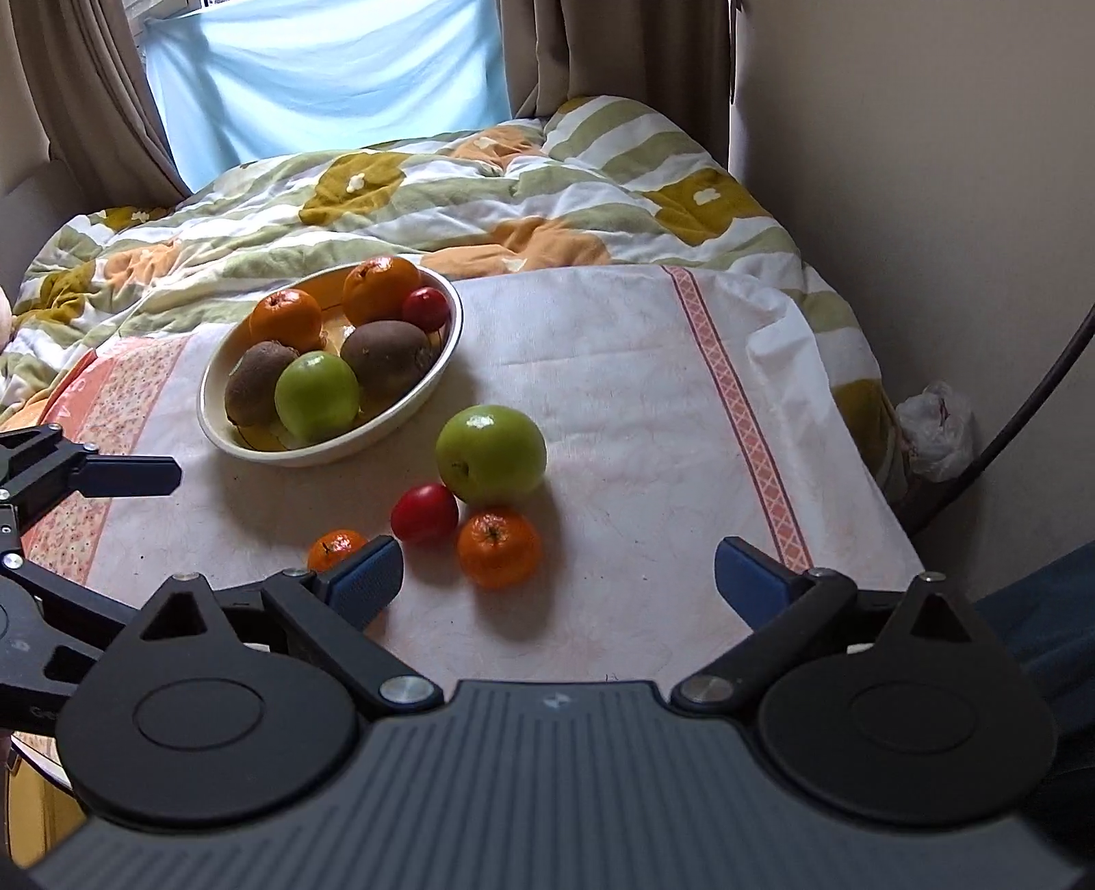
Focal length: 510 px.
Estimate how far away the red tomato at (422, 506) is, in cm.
25.5
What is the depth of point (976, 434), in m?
0.56
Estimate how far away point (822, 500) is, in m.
0.24
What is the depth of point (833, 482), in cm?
23.4
